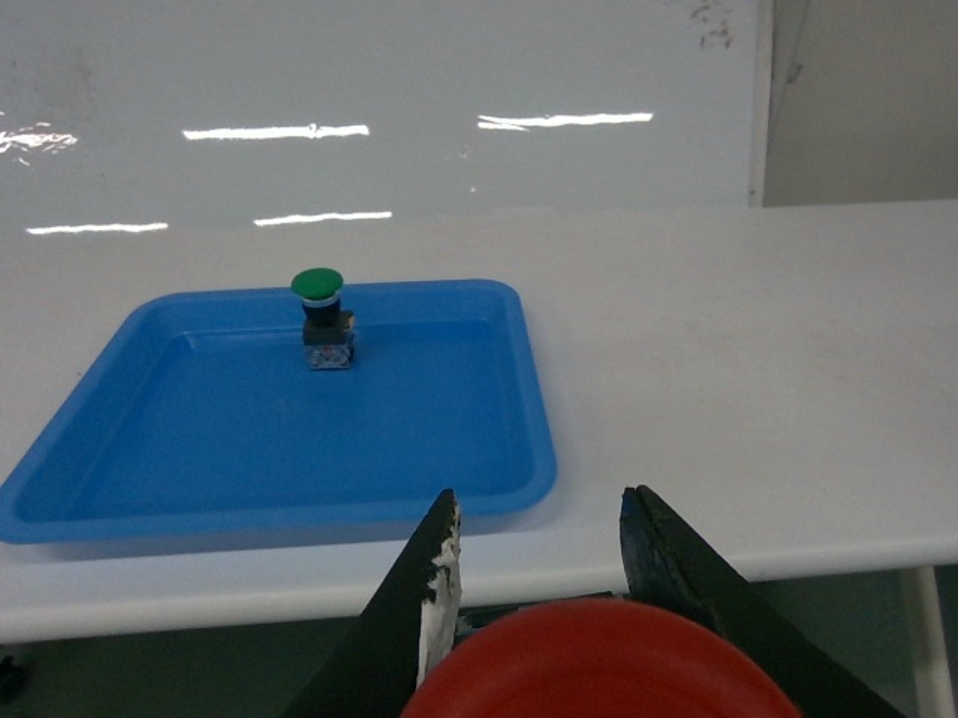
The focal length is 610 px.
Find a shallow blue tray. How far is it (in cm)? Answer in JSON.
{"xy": [201, 427], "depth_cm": 42.5}
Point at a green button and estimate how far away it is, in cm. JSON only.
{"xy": [321, 283], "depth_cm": 43.6}
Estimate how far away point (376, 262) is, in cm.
62.5
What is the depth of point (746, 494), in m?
0.38
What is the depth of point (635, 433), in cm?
42.6
